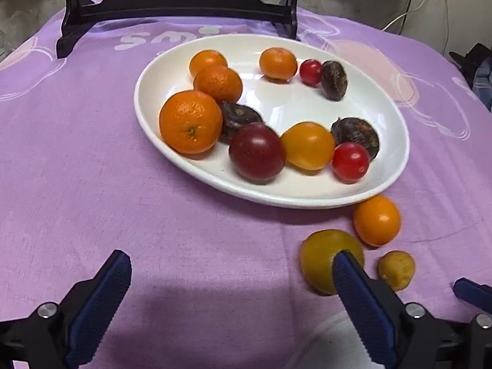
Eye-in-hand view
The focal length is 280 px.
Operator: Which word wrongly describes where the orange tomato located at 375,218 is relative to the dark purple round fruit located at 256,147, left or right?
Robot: left
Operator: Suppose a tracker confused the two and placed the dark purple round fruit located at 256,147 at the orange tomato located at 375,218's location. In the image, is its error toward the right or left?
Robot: right
